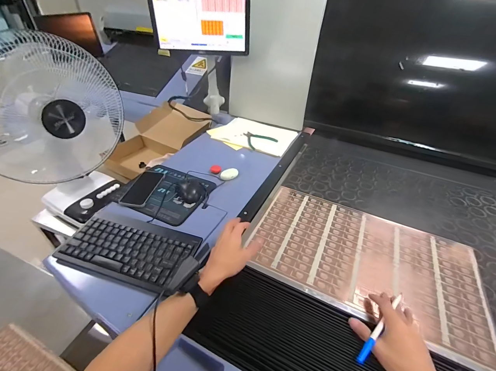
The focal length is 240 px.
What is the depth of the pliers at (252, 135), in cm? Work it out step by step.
Opposite edges: (250, 148), (277, 139)
Physical span across the view ≈ 11.7 cm
Span in the image = √((277 - 250)² + (148 - 139)²) = 28 px
Depth = focal length × physical span / span in the image = 240 × 11.7 / 28 = 100.3 cm
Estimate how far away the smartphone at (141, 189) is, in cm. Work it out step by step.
Opposite edges: (156, 171), (128, 207)
Physical span across the view ≈ 13.7 cm
Span in the image = √((156 - 128)² + (207 - 171)²) = 46 px
Depth = focal length × physical span / span in the image = 240 × 13.7 / 46 = 71.5 cm
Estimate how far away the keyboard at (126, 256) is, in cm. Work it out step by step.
Opposite edges: (61, 245), (196, 283)
Physical span across the view ≈ 32.6 cm
Span in the image = √((196 - 61)² + (283 - 245)²) = 140 px
Depth = focal length × physical span / span in the image = 240 × 32.6 / 140 = 55.9 cm
